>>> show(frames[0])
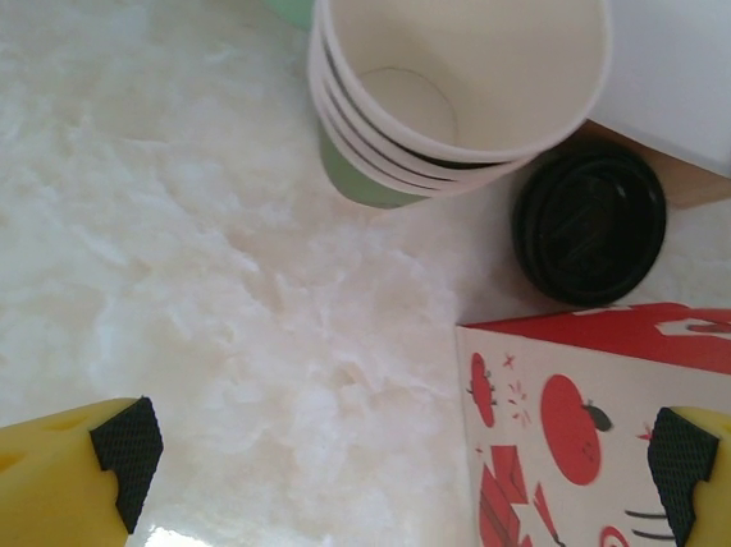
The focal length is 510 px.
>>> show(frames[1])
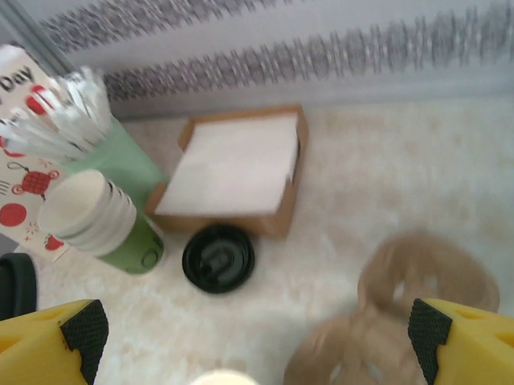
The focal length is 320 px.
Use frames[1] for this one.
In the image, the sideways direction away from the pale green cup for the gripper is right.
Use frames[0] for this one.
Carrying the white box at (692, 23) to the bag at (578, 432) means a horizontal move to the left in the frame.
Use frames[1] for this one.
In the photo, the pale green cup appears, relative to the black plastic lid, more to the left.
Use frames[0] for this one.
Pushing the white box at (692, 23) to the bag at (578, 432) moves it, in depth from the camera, closer
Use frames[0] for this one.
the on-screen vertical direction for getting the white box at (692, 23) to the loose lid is down
